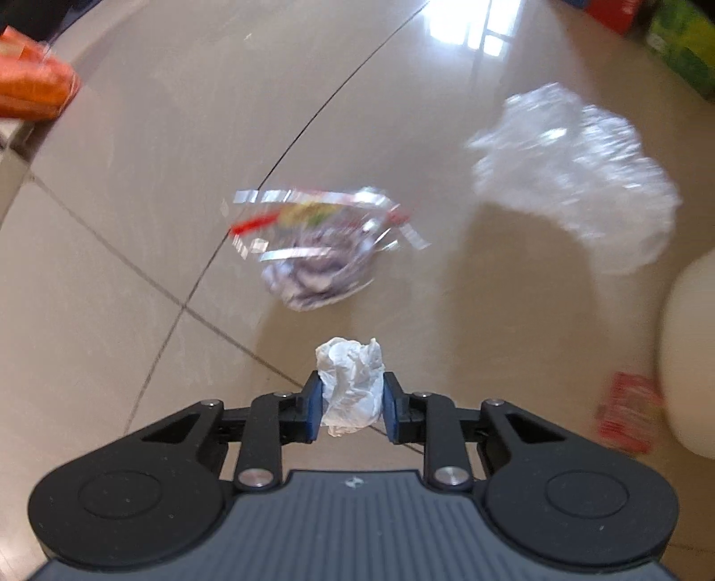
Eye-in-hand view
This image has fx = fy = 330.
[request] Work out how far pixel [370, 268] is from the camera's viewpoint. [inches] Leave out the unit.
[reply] 10.5
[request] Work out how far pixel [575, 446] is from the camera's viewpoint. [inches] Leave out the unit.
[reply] 2.5
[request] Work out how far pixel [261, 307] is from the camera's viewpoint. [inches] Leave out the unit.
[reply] 10.5
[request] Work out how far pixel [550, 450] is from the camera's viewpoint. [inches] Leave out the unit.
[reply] 2.5
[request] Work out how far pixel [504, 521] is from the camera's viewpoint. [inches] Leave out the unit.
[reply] 1.8
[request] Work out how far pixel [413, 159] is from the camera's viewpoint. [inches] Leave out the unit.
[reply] 11.1
